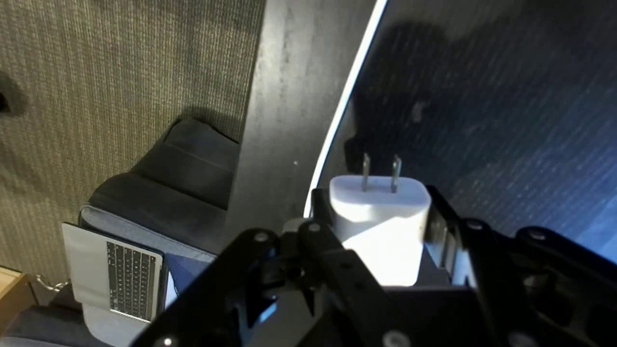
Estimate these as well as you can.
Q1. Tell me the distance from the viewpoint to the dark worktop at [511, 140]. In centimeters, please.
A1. That's 17.5 centimeters.

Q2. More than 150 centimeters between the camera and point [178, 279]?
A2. No

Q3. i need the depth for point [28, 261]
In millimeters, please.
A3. Point [28, 261] sits about 1649 millimeters away.

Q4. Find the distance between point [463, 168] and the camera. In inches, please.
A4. I'd estimate 7.4 inches.

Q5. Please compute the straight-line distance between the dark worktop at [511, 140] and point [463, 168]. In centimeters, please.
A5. Best guess: 2.6 centimeters.

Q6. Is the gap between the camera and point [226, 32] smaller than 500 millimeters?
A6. No

